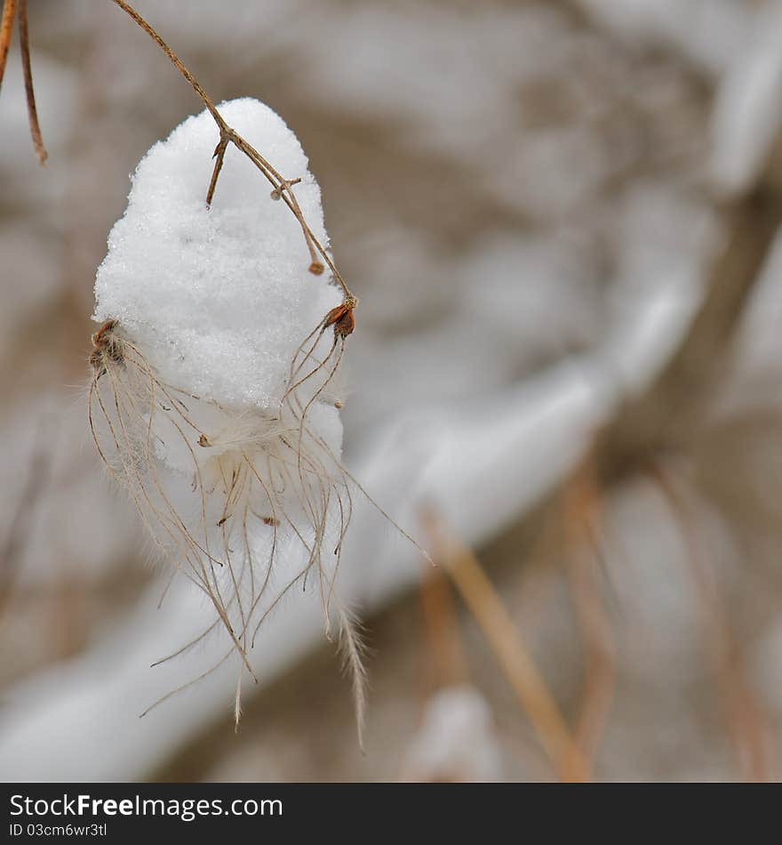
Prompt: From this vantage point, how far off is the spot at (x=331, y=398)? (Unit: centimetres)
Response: Estimated at 15.3cm.

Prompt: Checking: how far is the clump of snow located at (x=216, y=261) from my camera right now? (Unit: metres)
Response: Close to 0.144m.

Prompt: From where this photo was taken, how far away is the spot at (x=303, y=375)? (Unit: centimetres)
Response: I'd say 15.0cm.

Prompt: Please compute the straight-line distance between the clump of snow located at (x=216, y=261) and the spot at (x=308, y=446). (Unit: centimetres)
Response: About 2.4cm, straight-line.

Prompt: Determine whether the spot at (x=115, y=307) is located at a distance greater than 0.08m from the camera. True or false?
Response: True.

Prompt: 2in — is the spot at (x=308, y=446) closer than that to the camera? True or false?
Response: False.

